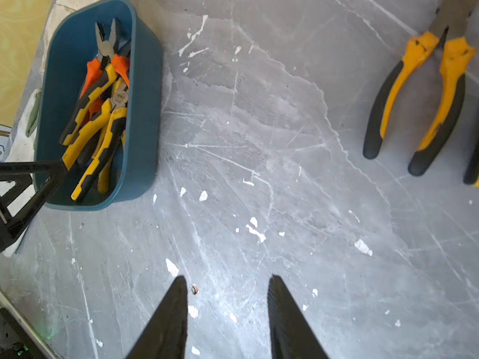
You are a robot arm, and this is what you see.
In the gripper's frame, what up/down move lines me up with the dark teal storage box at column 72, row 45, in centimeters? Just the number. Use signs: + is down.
-5.5
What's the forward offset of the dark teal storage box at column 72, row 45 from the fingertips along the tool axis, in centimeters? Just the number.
31.0
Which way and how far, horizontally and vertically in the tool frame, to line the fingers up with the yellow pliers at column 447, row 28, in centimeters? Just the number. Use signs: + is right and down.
18.7, -8.0
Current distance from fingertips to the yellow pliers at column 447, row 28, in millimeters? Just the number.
263
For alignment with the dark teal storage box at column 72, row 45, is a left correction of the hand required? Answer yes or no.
yes
